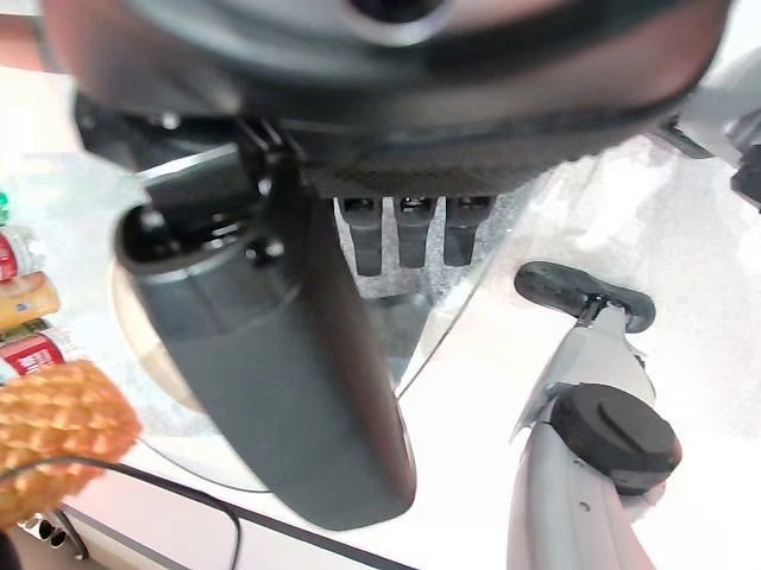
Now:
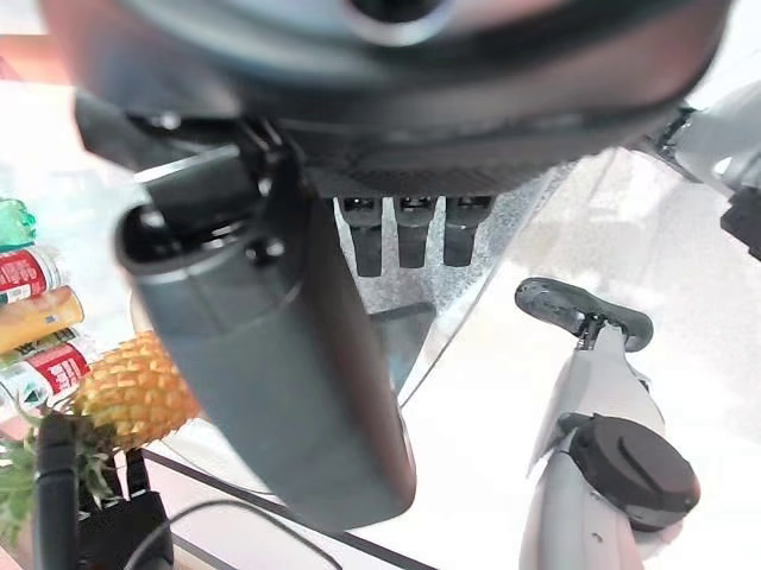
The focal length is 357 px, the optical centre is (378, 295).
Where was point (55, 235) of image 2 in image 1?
[29, 217]
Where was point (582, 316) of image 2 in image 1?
[584, 297]
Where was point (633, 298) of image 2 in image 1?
[634, 279]
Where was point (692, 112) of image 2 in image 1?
hidden
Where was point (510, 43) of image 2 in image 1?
on the gripper
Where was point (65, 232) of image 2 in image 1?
[38, 211]
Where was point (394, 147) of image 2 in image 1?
on the gripper
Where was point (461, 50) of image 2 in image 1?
on the gripper
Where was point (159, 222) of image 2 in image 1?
on the gripper
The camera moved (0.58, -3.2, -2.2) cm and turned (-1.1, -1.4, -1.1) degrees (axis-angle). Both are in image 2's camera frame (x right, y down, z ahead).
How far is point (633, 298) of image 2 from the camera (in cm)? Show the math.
Match in image 1: (634, 279)
Lens distortion: small
Corrected for the turn = (634, 279) rotated by (1.1, 1.4, 1.1) degrees = (648, 277)
Shift in y = 277 - 298 = -21 px
Pixels from centre = 277 - 295 = -18 px
Depth = (focal length * move down - pixels from centre * move ahead) / shift = (357 * (-3.2) - (-18) * (-2.2)) / (-21) = (-1142.4 - 39.6) / (-21) = -1182 / (-21) = 56.3 cm
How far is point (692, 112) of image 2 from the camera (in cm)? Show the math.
Match in image 1: hidden, so can't triangulate
Estimated depth ≈ 39.3 cm
